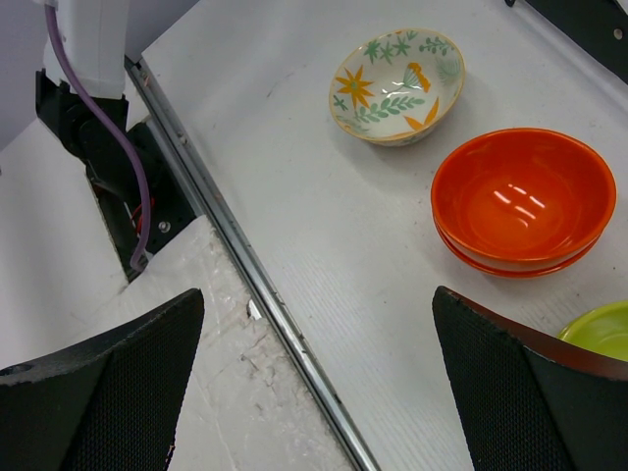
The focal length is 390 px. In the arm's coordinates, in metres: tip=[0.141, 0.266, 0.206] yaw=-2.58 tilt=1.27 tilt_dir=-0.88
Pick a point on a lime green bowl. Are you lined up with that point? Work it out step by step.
Lime green bowl: at (601, 332)
Going straight down, the gripper lands at: (408, 343)
Gap right in the picture ≈ 0.122 m
Gap up in the picture ≈ -0.005 m, ignoring height (the point only appears above the landing spot because of the viewpoint)
Picture right, in the arm's axes = (cos(yaw), sin(yaw)) = (cos(-2.58), sin(-2.58)) = (-0.846, -0.533)
Picture up, in the arm's axes = (-sin(yaw), cos(yaw)) = (0.533, -0.846)
Move = gap right · picture right + gap up · picture up = 0.122 · (-0.846, -0.533) + (-0.005) · (0.533, -0.846) = (-0.106, -0.061) m
Target = tip + move = (0.141, 0.266) + (-0.106, -0.061) = (0.035, 0.205) m
Length of the move = √((-0.106)² + (-0.061)²) = 0.122 m
Lined up (within 0.02 m)? 0.122 ≥ 0.02, so no
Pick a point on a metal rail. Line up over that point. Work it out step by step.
Metal rail: at (255, 285)
Going straight down, the gripper lands at: (408, 343)
Gap right in the picture ≈ -0.146 m
Gap up in the picture ≈ 0.061 m
Picture right, in the arm's axes = (cos(yaw), sin(yaw)) = (cos(-2.58), sin(-2.58)) = (-0.846, -0.533)
Picture up, in the arm's axes = (-sin(yaw), cos(yaw)) = (0.533, -0.846)
Move = gap right · picture right + gap up · picture up = -0.146 · (-0.846, -0.533) + 0.061 · (0.533, -0.846) = (0.156, 0.026) m
Target = tip + move = (0.141, 0.266) + (0.156, 0.026) = (0.297, 0.292) m
Length of the move = √(0.156² + 0.026²) = 0.158 m
Already lined up (within 0.02 m)? 0.158 ≥ 0.02, so no
